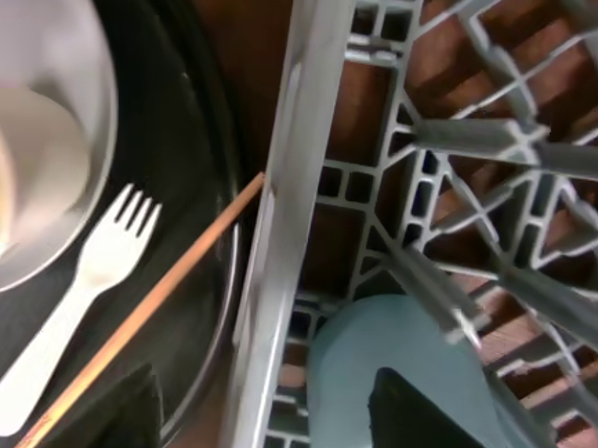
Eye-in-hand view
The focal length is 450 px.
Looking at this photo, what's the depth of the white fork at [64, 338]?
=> 0.215 m
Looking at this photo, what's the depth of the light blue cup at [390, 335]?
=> 0.166 m
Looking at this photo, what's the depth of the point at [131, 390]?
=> 0.076 m
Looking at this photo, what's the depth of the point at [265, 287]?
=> 0.119 m
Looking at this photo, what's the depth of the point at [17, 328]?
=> 0.219 m
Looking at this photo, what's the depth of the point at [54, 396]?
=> 0.224 m
